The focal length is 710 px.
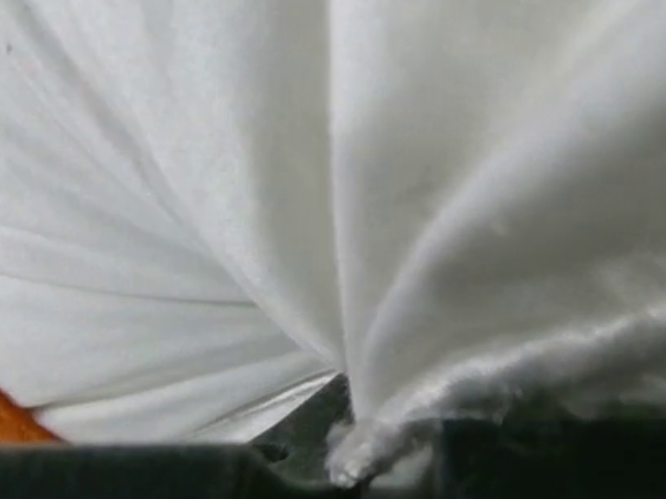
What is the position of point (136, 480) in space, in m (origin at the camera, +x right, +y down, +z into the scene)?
(-0.009, 0.011, 0.035)

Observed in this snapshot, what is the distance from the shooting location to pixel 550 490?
1.21 inches

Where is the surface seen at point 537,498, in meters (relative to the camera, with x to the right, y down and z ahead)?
(0.009, 0.011, 0.031)

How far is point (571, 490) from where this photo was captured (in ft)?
0.10

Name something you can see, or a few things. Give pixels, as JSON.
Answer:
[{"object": "white cloth", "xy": [498, 91]}]

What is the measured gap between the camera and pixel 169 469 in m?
0.04

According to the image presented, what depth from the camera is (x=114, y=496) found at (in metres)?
0.03

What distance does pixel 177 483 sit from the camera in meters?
0.03

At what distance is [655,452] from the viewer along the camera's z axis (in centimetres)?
3.2

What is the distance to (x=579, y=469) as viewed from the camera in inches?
1.23

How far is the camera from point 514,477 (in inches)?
1.23
